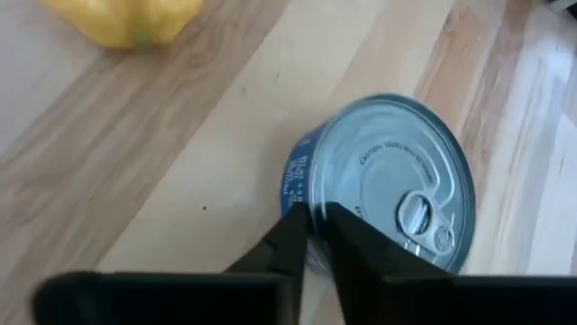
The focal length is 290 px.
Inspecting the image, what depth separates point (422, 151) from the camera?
13.0 cm

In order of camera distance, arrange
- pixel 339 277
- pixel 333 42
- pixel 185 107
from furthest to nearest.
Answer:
pixel 333 42 > pixel 185 107 > pixel 339 277

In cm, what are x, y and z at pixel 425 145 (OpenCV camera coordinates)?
(6.1, -0.8, 13.1)

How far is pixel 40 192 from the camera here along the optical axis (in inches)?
3.74

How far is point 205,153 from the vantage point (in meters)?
0.12

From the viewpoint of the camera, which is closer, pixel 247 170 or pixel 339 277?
pixel 339 277

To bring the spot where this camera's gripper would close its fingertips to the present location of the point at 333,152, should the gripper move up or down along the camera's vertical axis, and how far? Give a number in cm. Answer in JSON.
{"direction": "up", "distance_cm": 2.3}

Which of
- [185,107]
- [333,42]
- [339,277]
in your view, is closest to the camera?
[339,277]

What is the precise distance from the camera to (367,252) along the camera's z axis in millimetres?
68

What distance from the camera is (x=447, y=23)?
0.621 ft

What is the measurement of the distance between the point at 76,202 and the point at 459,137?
19.5 cm

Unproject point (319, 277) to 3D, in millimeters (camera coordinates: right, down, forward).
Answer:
(13, 50, 129)

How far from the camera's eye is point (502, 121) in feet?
0.65

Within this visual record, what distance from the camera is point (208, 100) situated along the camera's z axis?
0.12 meters

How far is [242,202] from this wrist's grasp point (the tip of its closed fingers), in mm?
32

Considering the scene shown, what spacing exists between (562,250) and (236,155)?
23.5 cm

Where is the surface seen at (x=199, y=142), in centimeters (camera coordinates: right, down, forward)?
(-3.6, -0.9, 11.7)

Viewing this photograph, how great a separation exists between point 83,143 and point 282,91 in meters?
0.08

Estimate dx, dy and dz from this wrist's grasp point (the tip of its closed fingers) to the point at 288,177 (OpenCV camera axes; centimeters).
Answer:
(-1.1, -1.3, 0.9)

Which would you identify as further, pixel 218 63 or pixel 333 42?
pixel 333 42

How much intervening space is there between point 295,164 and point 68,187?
7.9 cm

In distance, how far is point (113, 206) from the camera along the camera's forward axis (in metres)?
0.10

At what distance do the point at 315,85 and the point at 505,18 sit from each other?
0.18m

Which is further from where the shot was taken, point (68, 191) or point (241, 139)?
point (241, 139)

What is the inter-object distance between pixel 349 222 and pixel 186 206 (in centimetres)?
6.2

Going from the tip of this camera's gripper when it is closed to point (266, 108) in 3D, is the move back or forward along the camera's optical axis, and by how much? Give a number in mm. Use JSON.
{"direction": "forward", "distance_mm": 22}

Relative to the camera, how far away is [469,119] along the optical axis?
0.18 meters
